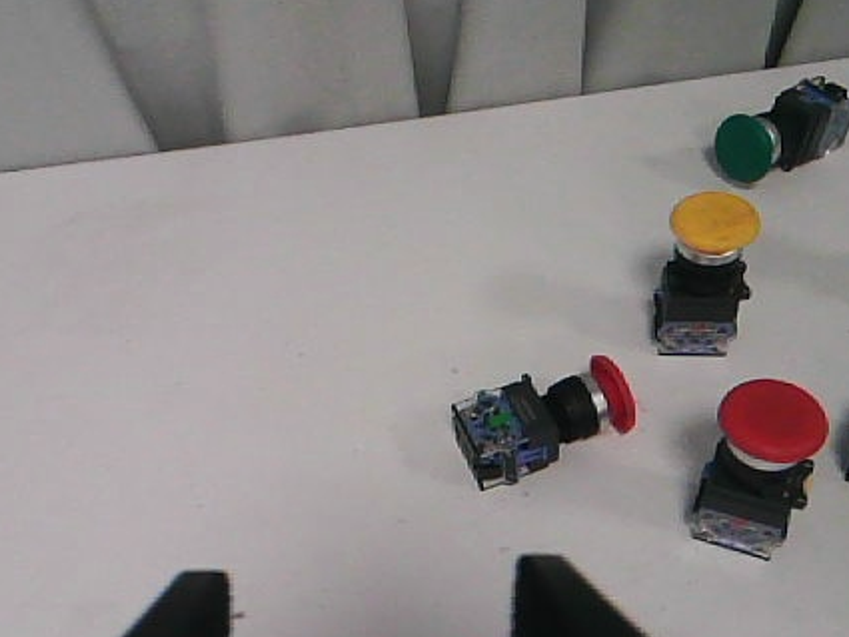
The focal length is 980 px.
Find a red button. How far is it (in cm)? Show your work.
Pixel: (772, 420)
Edges: (720, 421), (826, 421)
Size in the image = 826 − 720 = 106 px
Real size ≈ 3.7 cm
Distance = focal length × real size ÷ size in the image = 980 × 3.7 ÷ 106 = 34.2 cm
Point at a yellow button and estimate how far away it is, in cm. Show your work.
Pixel: (714, 224)
Edges: (670, 223), (760, 223)
Size in the image = 760 − 670 = 90 px
Real size ≈ 3.7 cm
Distance = focal length × real size ÷ size in the image = 980 × 3.7 ÷ 90 = 40.3 cm
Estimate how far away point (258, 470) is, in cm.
45.3
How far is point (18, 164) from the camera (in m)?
0.613
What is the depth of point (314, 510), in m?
0.437
